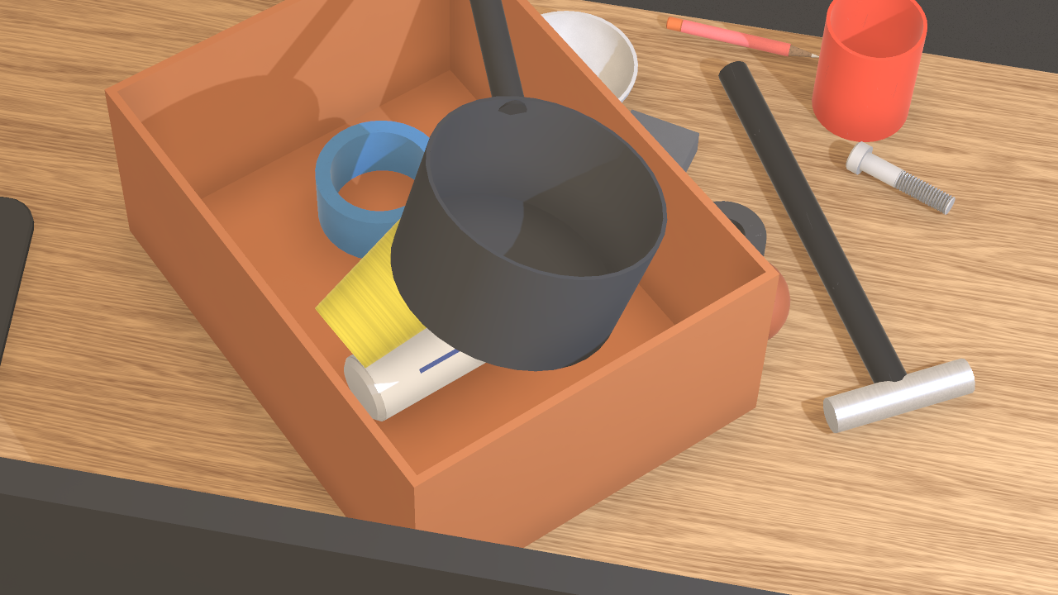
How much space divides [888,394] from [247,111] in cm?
52.6

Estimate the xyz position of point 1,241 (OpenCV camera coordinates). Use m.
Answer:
(-0.402, -0.043, 1.934)

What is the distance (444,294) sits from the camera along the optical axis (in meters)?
1.677

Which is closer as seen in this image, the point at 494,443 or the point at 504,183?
the point at 494,443

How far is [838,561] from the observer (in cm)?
180.2

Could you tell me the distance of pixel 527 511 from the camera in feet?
5.782

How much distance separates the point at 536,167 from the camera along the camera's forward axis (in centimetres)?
179.0

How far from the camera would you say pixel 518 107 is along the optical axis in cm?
174.7

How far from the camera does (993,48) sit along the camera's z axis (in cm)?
256.0

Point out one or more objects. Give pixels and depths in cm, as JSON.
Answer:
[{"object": "pen", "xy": [736, 38], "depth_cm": 206.8}]

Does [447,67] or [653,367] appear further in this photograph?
[447,67]

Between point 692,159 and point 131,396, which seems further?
point 692,159

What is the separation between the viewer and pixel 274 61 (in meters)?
1.901

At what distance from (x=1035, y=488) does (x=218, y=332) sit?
60.8 cm

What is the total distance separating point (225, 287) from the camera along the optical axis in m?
1.793

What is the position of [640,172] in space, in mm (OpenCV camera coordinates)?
(77, -86, 1743)

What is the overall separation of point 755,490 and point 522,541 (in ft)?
0.578

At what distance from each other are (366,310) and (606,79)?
37.0 centimetres
